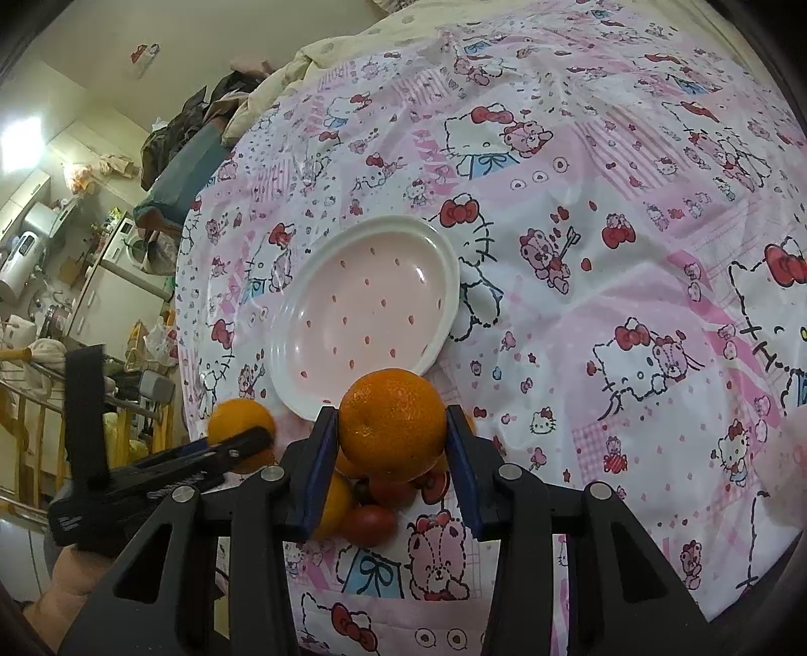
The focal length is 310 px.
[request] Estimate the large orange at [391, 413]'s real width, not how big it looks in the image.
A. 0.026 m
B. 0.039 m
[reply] B
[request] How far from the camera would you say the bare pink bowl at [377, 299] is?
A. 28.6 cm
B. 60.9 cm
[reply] A
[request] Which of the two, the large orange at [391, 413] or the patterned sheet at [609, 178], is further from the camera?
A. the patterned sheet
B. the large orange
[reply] A
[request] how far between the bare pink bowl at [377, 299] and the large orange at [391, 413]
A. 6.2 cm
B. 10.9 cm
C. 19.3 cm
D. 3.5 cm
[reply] C
